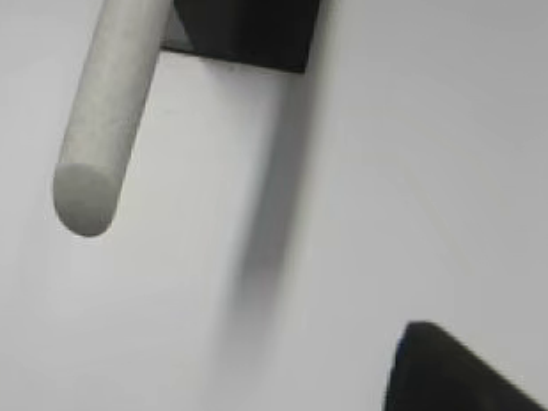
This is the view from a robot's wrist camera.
Tell me the distance between the camera and pixel (224, 372). Tell me briefly.
Approximately 366 mm.
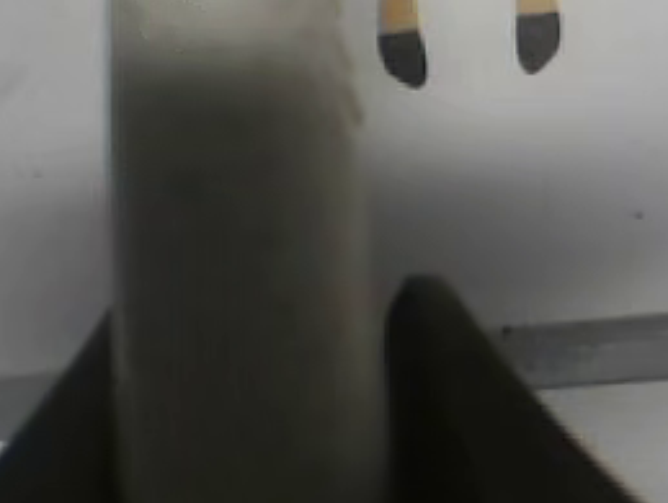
Tell me the distance between the camera and pixel (473, 375). Tell me briefly.
Approximately 101 mm.
